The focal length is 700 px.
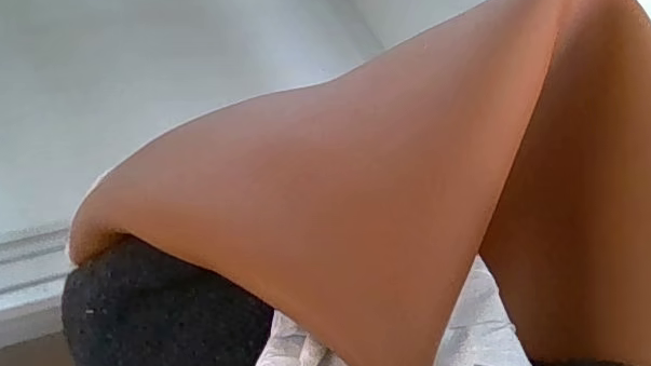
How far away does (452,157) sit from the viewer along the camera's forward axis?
0.12 meters

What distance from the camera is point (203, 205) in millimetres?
132

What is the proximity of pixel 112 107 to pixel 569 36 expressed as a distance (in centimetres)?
104.3

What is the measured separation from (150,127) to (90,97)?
11.2 centimetres

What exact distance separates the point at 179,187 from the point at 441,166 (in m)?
0.05

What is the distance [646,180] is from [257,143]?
0.245ft

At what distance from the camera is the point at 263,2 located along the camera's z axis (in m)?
1.34

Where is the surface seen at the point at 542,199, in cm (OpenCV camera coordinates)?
(4.6, 0.4, 15.1)

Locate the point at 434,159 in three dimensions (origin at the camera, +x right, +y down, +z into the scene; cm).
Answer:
(1.8, -0.4, 11.9)

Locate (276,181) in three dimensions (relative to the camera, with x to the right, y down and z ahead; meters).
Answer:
(-0.009, 0.000, 0.129)

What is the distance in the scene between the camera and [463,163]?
118mm

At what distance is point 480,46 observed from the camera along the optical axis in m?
0.13

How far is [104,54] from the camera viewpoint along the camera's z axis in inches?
46.43

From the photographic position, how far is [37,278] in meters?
0.89

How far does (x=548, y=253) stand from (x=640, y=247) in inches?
0.82

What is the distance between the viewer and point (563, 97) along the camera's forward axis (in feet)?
0.47

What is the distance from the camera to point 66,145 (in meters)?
1.04
